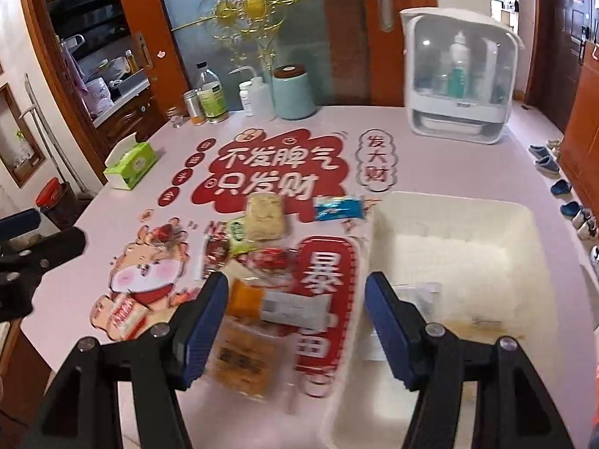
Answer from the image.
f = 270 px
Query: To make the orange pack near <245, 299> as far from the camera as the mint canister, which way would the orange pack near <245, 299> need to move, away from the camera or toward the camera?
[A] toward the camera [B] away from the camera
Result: B
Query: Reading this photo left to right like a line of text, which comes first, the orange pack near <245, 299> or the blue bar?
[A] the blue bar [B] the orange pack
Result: B
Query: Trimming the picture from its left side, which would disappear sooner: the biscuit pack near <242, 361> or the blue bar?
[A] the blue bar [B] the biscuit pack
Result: B
